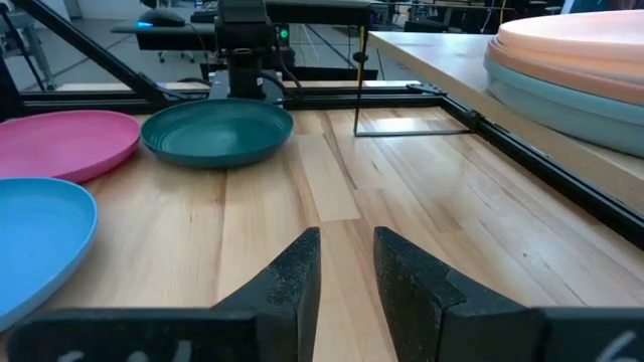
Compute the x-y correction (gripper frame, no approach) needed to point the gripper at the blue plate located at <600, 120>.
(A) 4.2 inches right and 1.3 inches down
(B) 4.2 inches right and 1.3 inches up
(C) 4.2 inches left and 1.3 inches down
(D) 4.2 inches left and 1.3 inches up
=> (B) 4.2 inches right and 1.3 inches up
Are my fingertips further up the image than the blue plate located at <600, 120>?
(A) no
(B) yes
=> (A) no
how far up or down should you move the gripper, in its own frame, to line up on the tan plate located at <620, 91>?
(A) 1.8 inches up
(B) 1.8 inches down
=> (A) 1.8 inches up
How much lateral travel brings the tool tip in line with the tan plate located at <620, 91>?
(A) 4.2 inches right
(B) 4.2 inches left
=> (A) 4.2 inches right
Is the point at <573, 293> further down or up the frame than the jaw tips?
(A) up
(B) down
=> (B) down
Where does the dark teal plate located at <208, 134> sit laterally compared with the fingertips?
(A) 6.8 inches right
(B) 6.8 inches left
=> (B) 6.8 inches left
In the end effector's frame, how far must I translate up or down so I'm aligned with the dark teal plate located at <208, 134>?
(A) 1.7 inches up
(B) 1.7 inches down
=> (B) 1.7 inches down
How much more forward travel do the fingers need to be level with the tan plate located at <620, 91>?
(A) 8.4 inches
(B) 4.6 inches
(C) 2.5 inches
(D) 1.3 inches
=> (D) 1.3 inches
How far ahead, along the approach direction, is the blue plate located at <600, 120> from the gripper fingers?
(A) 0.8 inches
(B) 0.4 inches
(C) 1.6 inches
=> (C) 1.6 inches
